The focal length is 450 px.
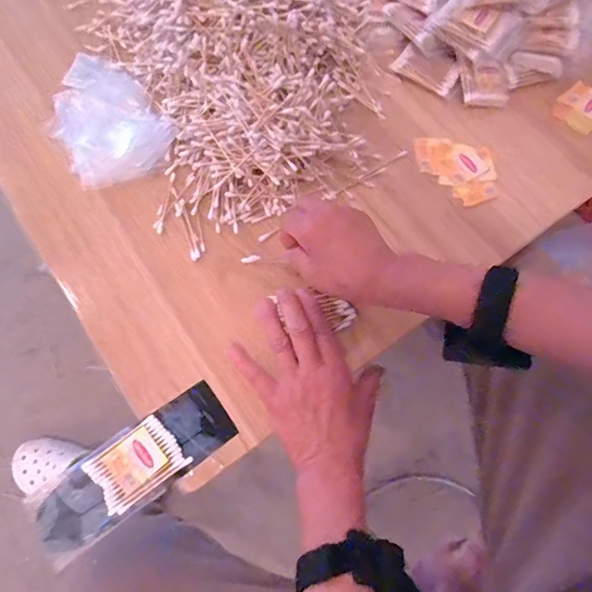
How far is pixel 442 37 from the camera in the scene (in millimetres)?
510

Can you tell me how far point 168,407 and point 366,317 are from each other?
0.672 ft

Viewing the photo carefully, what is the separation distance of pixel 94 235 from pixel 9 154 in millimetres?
137

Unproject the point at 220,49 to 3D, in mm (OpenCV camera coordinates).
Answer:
(-77, -253, 464)

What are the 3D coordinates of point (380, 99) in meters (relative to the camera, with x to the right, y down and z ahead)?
(0.098, -0.230, 0.528)

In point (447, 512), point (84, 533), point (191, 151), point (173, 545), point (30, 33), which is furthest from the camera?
point (447, 512)

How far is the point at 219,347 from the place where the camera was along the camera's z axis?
1.429 ft

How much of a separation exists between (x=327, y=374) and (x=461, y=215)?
235 mm

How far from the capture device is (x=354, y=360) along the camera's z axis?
438 mm

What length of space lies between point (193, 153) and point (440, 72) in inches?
11.82

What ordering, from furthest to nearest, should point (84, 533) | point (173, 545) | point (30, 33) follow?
point (30, 33) → point (173, 545) → point (84, 533)

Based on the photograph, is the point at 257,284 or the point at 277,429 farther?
the point at 257,284

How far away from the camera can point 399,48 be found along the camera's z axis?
0.556 metres

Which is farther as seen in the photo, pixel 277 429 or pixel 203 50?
pixel 203 50

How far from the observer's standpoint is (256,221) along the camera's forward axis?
0.474m

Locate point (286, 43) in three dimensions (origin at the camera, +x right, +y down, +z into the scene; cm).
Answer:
(-1.0, -26.7, 47.8)

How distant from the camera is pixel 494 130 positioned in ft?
1.714

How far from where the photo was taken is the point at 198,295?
1.474 ft

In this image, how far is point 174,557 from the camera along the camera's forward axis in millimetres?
427

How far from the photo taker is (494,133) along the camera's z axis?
521 millimetres

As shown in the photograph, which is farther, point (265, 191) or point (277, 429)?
point (265, 191)

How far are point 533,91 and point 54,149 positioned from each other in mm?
550

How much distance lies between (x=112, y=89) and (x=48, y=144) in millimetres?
95
